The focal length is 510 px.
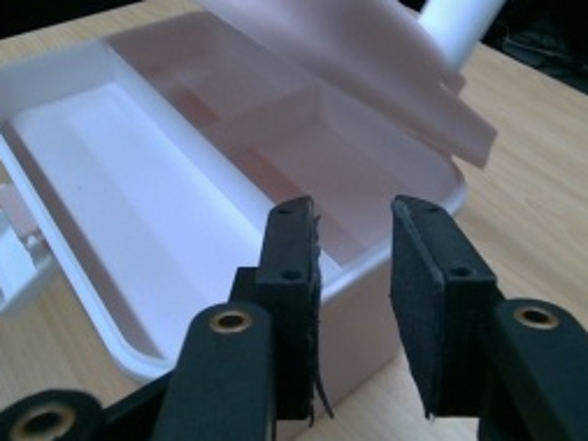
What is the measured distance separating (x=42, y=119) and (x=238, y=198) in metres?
0.131

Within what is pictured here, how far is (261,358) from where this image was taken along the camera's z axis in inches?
2.43

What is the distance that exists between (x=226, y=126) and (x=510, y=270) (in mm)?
223

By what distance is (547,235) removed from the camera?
370 millimetres

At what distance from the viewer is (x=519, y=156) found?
0.432 metres

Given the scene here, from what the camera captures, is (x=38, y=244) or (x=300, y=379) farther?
(x=38, y=244)

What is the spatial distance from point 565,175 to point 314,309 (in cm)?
40.9

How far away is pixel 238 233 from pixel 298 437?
0.397 feet

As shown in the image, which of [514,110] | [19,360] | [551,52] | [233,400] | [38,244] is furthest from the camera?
[551,52]

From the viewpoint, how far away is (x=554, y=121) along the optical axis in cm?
46.8

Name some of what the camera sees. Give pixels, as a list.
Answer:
- lifted lid (310, 3)

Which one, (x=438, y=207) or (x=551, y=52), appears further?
(x=551, y=52)

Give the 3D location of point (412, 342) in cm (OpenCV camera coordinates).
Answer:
(2.1, 2.1, 8.8)

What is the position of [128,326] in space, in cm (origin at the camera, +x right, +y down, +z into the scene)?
(-6.2, 3.9, 19.3)

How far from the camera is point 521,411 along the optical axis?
0.060 metres

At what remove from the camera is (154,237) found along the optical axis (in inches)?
8.90

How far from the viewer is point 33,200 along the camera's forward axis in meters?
0.199

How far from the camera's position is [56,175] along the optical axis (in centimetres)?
25.1
